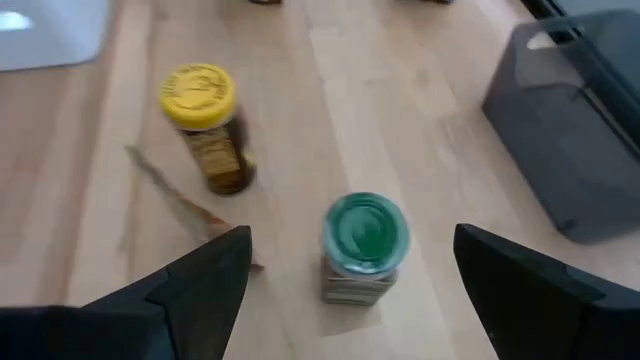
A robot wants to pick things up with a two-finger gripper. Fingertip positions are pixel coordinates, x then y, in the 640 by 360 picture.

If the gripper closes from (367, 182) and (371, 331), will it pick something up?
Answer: Yes

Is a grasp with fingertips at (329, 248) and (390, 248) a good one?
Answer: No

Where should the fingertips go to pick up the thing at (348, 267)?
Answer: [[304, 249], [414, 248]]

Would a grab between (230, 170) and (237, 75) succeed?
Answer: Yes

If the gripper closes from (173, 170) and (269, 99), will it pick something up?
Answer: Yes

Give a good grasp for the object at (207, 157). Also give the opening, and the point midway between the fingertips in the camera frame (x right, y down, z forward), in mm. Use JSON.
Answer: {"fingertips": [[159, 137], [255, 103]], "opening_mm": 71, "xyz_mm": [-81, -45, 233]}

